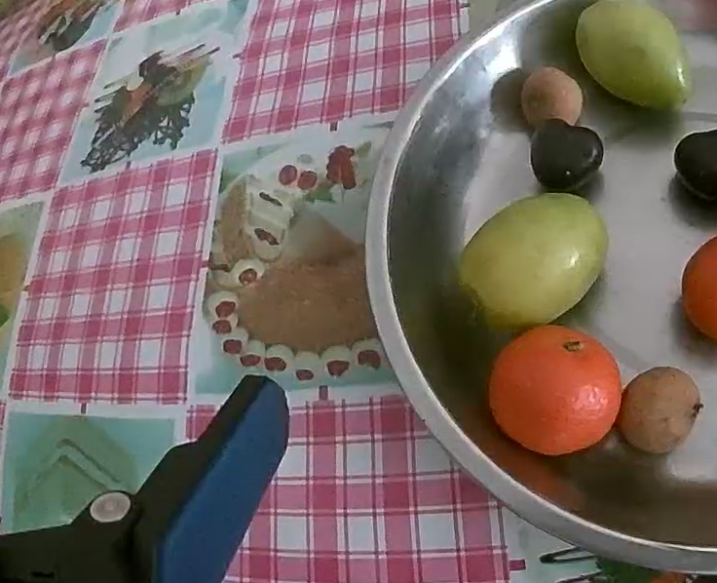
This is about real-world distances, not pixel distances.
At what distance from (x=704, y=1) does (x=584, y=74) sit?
62 millimetres

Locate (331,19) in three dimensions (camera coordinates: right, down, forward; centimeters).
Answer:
(-1.9, -13.8, 28.8)

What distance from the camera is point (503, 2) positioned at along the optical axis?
25.5 centimetres

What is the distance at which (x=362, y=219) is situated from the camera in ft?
0.767

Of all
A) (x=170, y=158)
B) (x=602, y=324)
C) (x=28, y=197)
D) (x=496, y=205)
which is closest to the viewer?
(x=602, y=324)

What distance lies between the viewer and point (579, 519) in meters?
0.138

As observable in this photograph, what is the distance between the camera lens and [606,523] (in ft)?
0.450

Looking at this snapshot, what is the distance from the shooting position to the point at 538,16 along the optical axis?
0.210 metres

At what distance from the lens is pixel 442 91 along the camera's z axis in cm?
20.9

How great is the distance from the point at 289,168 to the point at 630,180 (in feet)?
0.466

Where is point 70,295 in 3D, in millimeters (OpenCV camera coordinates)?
(-146, 6, 276)

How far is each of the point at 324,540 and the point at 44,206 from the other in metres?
0.246

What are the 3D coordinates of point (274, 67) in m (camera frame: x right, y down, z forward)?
(-0.046, -0.110, 0.286)

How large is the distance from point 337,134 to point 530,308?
0.415 feet

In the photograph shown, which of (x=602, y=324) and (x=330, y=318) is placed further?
(x=330, y=318)

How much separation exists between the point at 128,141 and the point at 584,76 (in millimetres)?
236

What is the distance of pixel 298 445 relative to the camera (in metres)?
0.207

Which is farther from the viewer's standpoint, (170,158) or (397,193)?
(170,158)

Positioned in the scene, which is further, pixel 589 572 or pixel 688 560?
pixel 589 572

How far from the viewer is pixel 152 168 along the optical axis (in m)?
0.288

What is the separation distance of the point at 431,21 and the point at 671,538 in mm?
241

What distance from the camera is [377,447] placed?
0.198m

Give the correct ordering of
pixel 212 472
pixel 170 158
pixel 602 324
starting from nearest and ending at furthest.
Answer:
1. pixel 212 472
2. pixel 602 324
3. pixel 170 158
